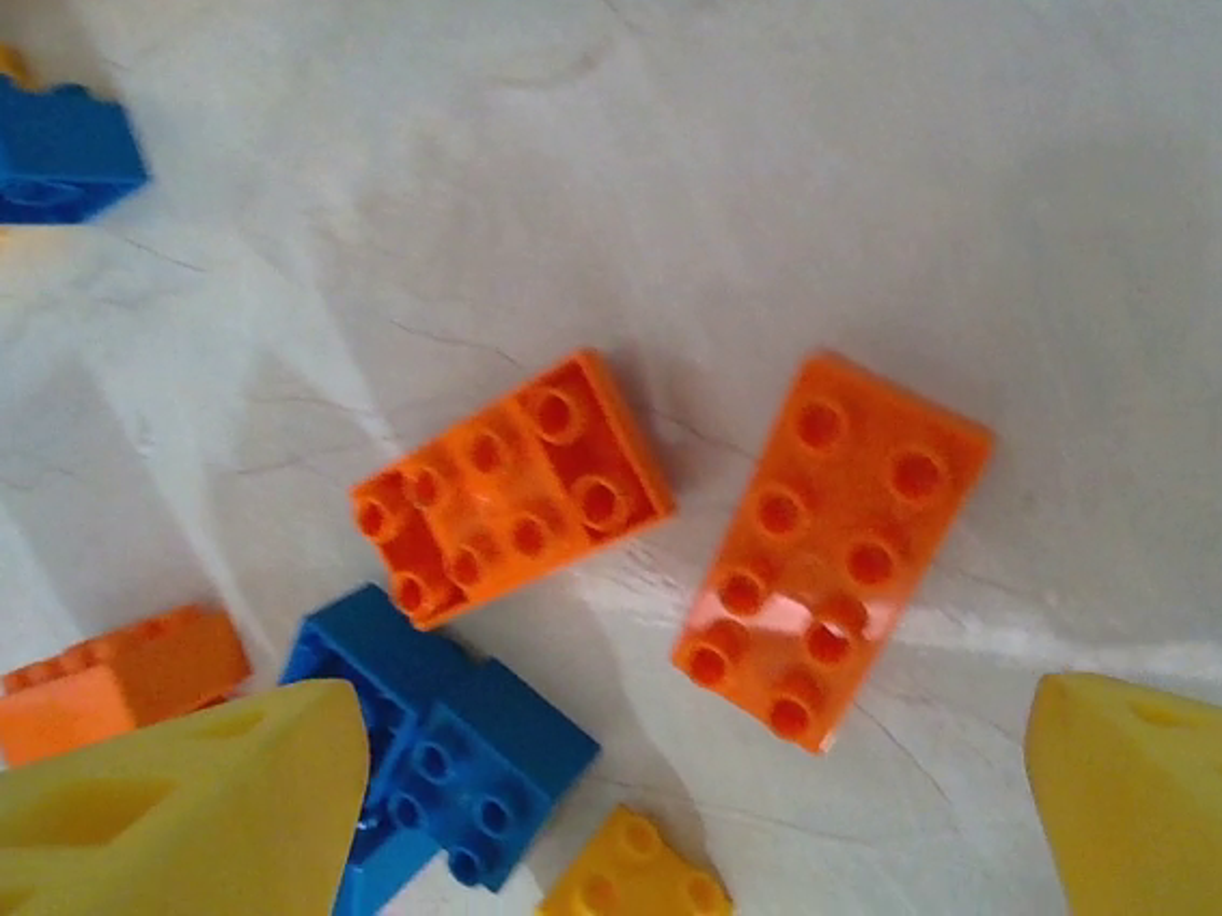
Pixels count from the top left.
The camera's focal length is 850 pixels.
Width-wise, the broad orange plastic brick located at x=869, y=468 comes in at 2.9 cm.
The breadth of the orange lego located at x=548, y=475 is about 3.0 cm.
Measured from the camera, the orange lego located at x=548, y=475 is 14.6 cm away.
